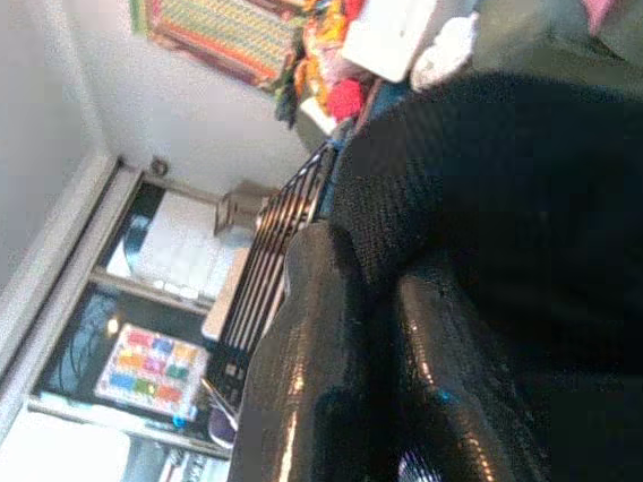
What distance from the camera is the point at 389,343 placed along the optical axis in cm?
6.6

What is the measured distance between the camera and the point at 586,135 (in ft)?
0.28

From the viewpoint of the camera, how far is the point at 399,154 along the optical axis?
0.255 ft

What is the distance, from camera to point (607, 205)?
95 mm

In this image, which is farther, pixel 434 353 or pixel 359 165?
pixel 359 165

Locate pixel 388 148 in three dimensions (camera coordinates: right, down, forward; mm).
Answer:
(12, -16, 79)

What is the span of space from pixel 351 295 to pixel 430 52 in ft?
3.90

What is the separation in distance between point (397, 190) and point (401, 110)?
14 millimetres

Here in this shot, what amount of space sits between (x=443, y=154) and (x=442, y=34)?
116.6 centimetres

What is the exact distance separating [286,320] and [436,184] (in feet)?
0.11

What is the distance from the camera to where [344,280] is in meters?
0.07

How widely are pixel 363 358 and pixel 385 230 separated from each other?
2.2cm

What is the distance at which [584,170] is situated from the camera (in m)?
0.09

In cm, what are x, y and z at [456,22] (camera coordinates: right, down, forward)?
(32.0, -51.8, 106.1)

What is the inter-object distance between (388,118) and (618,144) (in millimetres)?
46

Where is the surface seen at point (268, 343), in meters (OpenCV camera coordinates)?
(-0.008, 0.015, 0.066)

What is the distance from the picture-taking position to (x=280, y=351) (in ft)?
0.20

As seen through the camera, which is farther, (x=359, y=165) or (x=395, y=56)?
(x=395, y=56)

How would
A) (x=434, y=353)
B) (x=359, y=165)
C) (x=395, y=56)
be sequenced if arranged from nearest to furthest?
1. (x=434, y=353)
2. (x=359, y=165)
3. (x=395, y=56)

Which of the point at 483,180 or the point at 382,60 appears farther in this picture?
the point at 382,60

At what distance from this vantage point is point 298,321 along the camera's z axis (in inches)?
2.55

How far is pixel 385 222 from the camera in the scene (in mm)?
75

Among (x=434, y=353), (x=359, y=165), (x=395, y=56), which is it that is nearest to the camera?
(x=434, y=353)
